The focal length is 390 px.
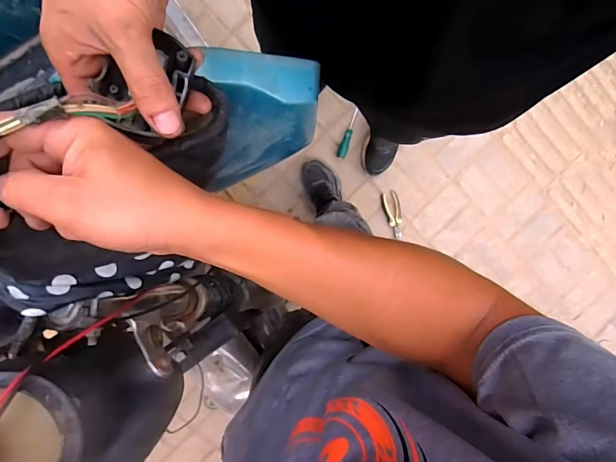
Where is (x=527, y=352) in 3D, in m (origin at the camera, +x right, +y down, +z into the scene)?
(0.135, 0.075, 0.231)

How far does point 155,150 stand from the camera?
29.9cm

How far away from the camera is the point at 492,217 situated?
123.2 cm

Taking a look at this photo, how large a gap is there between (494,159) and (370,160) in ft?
1.322

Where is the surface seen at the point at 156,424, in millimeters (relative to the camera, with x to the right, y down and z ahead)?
(-154, 198, 412)

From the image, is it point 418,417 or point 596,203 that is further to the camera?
point 596,203

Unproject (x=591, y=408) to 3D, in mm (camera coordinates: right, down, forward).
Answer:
(145, 91, 190)

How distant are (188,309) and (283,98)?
333mm

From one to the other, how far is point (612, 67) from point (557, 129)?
0.245 meters

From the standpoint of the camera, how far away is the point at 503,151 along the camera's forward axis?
120.3cm

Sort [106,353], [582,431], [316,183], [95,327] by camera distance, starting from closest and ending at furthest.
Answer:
1. [582,431]
2. [95,327]
3. [106,353]
4. [316,183]

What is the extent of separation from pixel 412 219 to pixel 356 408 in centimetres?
101.4

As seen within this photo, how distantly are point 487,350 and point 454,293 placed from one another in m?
0.042

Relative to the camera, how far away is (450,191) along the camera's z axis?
4.069 feet

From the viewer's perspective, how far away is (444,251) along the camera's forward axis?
49.85 inches

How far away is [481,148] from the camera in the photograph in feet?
3.949

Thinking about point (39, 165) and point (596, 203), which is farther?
point (596, 203)

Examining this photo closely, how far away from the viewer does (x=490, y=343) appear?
25.3cm

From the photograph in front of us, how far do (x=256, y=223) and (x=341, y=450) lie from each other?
0.171 metres

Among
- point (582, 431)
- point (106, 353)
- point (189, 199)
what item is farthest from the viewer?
point (106, 353)

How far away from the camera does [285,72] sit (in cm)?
38.0

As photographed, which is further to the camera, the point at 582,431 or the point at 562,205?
the point at 562,205

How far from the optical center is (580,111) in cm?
119.3
